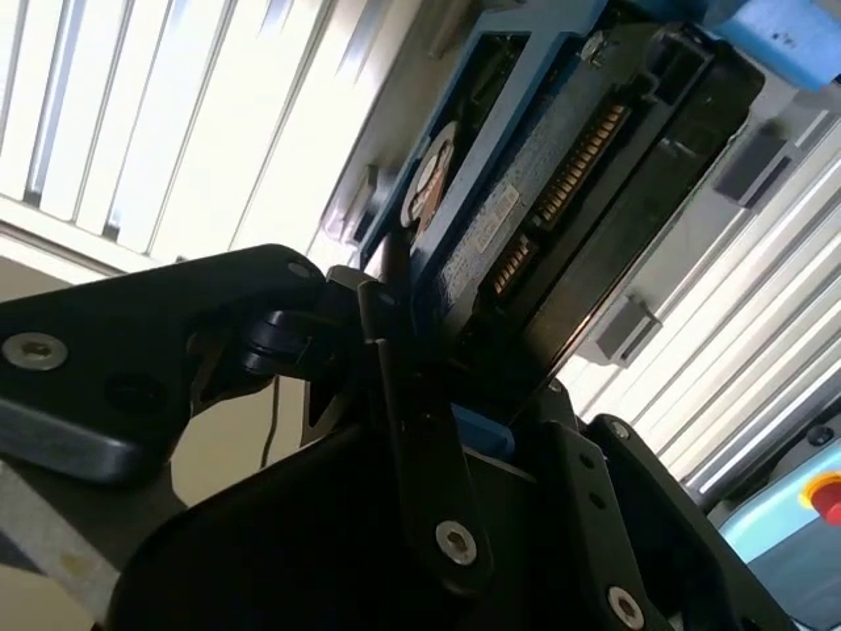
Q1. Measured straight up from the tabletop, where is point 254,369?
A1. 195 millimeters

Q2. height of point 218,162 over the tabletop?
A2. 0 millimeters

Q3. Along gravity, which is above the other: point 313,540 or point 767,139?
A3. Point 313,540

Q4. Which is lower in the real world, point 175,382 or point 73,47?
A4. Point 73,47

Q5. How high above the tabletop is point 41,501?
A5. 236 millimeters

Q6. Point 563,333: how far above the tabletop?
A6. 191 millimeters

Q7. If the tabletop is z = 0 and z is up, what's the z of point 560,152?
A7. 173 millimeters

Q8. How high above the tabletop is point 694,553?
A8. 222 millimeters

